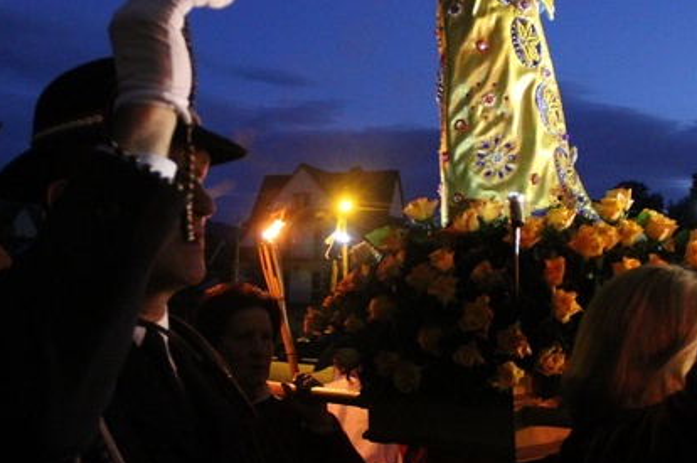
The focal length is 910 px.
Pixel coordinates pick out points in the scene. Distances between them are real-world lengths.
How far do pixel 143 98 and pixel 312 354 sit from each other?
3.42 m

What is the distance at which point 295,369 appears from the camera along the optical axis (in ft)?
14.0

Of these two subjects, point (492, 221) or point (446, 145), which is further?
point (446, 145)

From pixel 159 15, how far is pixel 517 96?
4.69 meters

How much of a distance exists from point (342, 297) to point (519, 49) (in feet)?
8.61

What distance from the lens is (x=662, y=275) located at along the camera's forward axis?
2.32 m

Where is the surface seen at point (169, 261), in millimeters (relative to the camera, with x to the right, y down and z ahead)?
(-393, 67, 1992)

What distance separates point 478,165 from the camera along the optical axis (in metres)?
5.78

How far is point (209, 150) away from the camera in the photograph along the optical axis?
7.38ft

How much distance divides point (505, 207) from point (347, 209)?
0.79 m

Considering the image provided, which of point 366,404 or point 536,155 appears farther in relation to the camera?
point 536,155

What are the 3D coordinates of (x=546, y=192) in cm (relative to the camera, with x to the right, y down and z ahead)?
(124, -24, 574)

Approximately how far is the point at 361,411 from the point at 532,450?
7.96 feet

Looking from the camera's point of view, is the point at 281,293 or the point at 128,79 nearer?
the point at 128,79

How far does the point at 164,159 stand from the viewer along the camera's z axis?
4.70 ft

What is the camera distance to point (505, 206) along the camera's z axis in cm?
433

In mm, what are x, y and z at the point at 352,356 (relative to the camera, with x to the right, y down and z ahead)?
(17, 525, 3839)

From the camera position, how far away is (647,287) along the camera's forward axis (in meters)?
2.30

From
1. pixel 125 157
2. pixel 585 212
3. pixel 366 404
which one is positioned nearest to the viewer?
pixel 125 157

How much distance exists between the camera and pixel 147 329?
2.09 meters

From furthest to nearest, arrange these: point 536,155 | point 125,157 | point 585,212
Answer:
point 536,155, point 585,212, point 125,157

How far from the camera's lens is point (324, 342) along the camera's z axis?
435cm

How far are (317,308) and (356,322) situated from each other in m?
0.56
